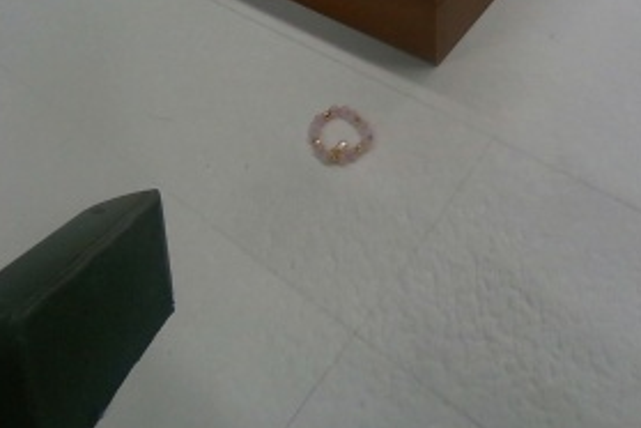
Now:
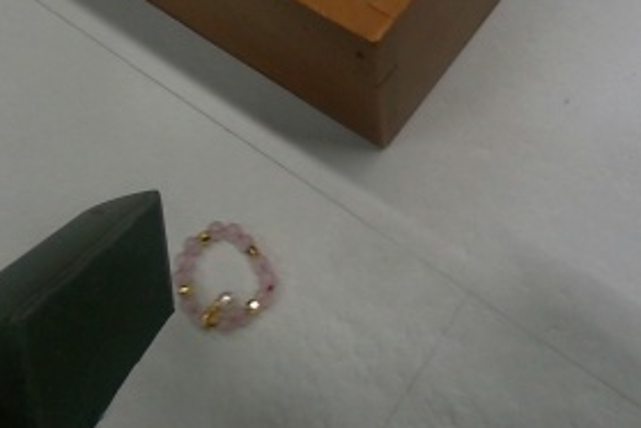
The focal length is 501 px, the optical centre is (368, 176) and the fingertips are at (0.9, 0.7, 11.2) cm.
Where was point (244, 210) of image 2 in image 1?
[350, 100]
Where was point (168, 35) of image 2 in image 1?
[295, 12]
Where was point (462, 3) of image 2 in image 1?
out of view
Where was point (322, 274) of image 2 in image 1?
[401, 132]
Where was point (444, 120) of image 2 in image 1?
[474, 49]
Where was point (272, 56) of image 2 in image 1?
[367, 9]
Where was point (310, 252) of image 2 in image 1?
[393, 120]
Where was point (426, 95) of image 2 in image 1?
[462, 35]
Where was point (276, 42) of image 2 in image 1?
out of view
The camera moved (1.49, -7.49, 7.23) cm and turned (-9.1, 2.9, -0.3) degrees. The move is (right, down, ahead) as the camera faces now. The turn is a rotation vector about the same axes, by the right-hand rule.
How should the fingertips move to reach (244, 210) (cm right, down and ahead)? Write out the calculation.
Match in image 1: (350, 100)
Lens distortion: small
Without the rotation = (350, 100) rotated by (9.1, -2.9, 0.3) degrees = (324, 15)
Shift in y = 15 − 210 = -195 px
Pixels from centre = 15 − 176 = -161 px
Depth = (focal length × move down − pixels from centre × move ahead) ÷ shift = (501 × (-7.49) − (-161) × 7.23) ÷ (-195) = (-3752.49 − (-1164.03)) ÷ (-195) = -2588.46 ÷ (-195) = 13.3 cm
Right of the camera = (x − centre x) × depth ÷ focal length = (244 − 368) × 13.3 ÷ 501 = -3.3 cm
Down from the camera = (y − centre y) × depth ÷ focal length = (210 − 176) × 13.3 ÷ 501 = 0.9 cm
Offset = (right, down, depth) − fingertips = (-3.3, 0.9, 13.3) − (0.9, 0.7, 11.2) = (-4.2, 0.2, 2.1) cm
Would the fingertips close on that exact spot? no
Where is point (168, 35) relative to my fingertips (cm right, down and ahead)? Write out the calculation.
Match in image 1: (295, 12)
Lens distortion: small
Without the rotation = (295, 12) rotated by (9.1, -2.9, 0.3) degrees = (264, -84)
Shift in y = -84 − 35 = -119 px
Pixels from centre = -84 − 176 = -260 px
Depth = (focal length × move down − pixels from centre × move ahead) ÷ shift = (501 × (-7.49) − (-260) × 7.23) ÷ (-119) = (-3752.49 − (-1879.8)) ÷ (-119) = -1872.69 ÷ (-119) = 15.7 cm
Right of the camera = (x − centre x) × depth ÷ focal length = (168 − 368) × 15.7 ÷ 501 = -6.3 cm
Down from the camera = (y − centre y) × depth ÷ focal length = (35 − 176) × 15.7 ÷ 501 = -4.4 cm
Offset = (right, down, depth) − fingertips = (-6.3, -4.4, 15.7) − (0.9, 0.7, 11.2) = (-7.2, -5.1, 4.5) cm
Would the fingertips close on that exact spot? no
